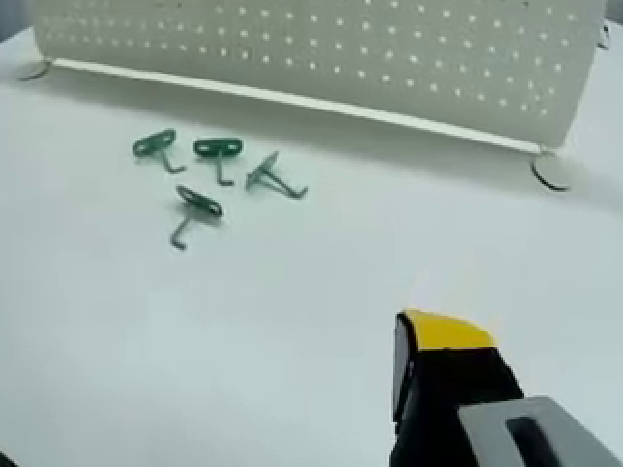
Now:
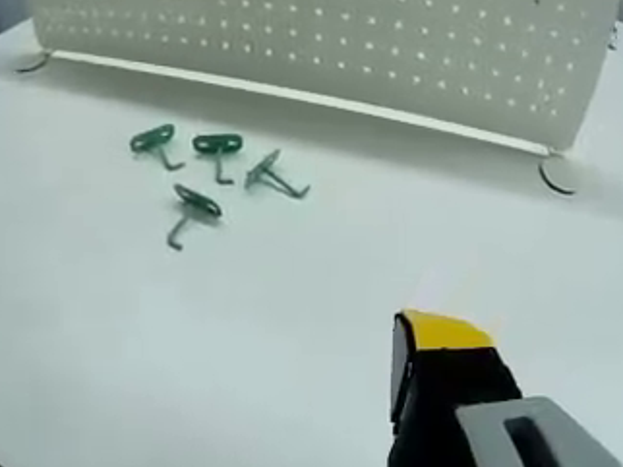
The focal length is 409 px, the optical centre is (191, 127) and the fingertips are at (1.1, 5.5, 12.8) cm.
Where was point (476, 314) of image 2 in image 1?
[477, 314]
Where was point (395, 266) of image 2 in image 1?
[391, 267]
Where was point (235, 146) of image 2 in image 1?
[235, 149]
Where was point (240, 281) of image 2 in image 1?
[242, 279]
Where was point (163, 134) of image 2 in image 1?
[165, 139]
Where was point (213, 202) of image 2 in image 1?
[215, 203]
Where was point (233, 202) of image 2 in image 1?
[234, 202]
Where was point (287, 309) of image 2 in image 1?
[288, 305]
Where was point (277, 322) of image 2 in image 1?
[278, 318]
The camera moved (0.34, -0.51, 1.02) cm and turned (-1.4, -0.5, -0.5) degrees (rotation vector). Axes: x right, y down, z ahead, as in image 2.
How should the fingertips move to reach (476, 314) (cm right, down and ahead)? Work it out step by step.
Match in image 1: (477, 314)
Lens distortion: too large to triangulate
Depth by eye ~ 19.9 cm
Right of the camera ~ 18.7 cm
Down from the camera ~ 12.3 cm
Offset = (right, down, depth) - fingertips = (18.7, 12.3, 19.9) - (1.1, 5.5, 12.8) = (17.6, 6.8, 7.1) cm
If I closed now, would that point be between the fingertips? no
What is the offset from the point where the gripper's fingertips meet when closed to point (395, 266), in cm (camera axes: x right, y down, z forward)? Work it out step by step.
Match in image 1: (391, 267)
Lens distortion: too large to triangulate
Depth by eye ~ 24.5 cm
Right of the camera ~ 14.1 cm
Down from the camera ~ 9.5 cm
Offset = (right, down, depth) - fingertips = (14.1, 9.5, 24.5) - (1.1, 5.5, 12.8) = (13.0, 4.0, 11.7) cm
If I closed now, would that point be between the fingertips? no
